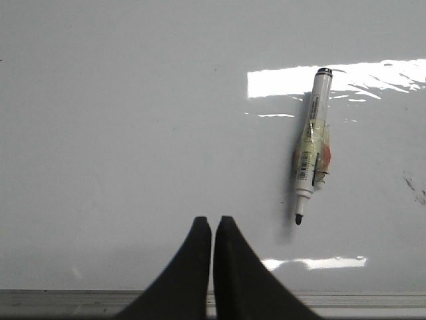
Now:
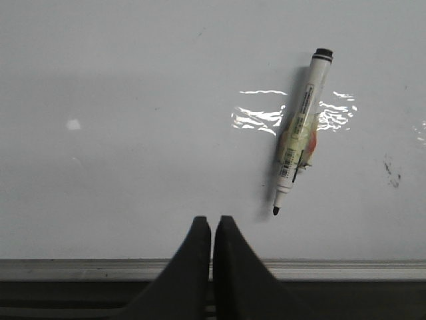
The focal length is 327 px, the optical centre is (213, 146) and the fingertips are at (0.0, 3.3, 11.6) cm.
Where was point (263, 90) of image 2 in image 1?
[274, 113]
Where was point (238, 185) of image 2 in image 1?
[256, 201]
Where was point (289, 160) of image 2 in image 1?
[306, 162]
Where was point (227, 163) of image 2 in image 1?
[243, 178]
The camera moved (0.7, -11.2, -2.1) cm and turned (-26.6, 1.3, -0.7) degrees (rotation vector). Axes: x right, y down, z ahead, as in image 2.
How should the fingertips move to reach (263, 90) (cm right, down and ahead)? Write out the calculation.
Same point in image 1: (274, 113)
Lens distortion: small
With the camera's turn undone = (274, 113) rotated by (26.6, -1.3, 0.7) degrees = (278, -60)
Disparity in y = -60 - 90 = -150 px
Pixels from centre = -60 - 146 = -206 px
Depth = (focal length × move down - pixels from centre × move ahead) / disparity = (327 × (-11.2) - (-206) × (-2.1)) / (-150) = (-3662.4 - 432.6) / (-150) = -4095 / (-150) = 27.3 cm
Right of the camera = (x - centre x) × depth / focal length = (263 - 213) × 27.3 / 327 = 4.2 cm
Down from the camera = (y - centre y) × depth / focal length = (90 - 146) × 27.3 / 327 = -4.7 cm
From the fingertips = (right, down, depth) - fingertips = (4.2, -4.7, 27.3) - (0.0, 3.3, 11.6) = (4.2, -8.0, 15.7) cm
Would closing now pinch that exact spot? no
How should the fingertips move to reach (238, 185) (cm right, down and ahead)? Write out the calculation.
Same point in image 1: (256, 201)
Lens distortion: small
With the camera's turn undone = (256, 201) rotated by (26.6, -1.3, 0.7) degrees = (250, 46)
Disparity in y = 46 - 185 = -139 px
Pixels from centre = 46 - 146 = -100 px
Depth = (focal length × move down - pixels from centre × move ahead) / disparity = (327 × (-11.2) - (-100) × (-2.1)) / (-139) = (-3662.4 - 210) / (-139) = -3872.4 / (-139) = 27.9 cm
Right of the camera = (x - centre x) × depth / focal length = (238 - 213) × 27.9 / 327 = 2.1 cm
Down from the camera = (y - centre y) × depth / focal length = (185 - 146) × 27.9 / 327 = 3.3 cm
From the fingertips = (right, down, depth) - fingertips = (2.1, 3.3, 27.9) - (0.0, 3.3, 11.6) = (2.1, 0.0, 16.3) cm
Would closing now pinch that exact spot? no
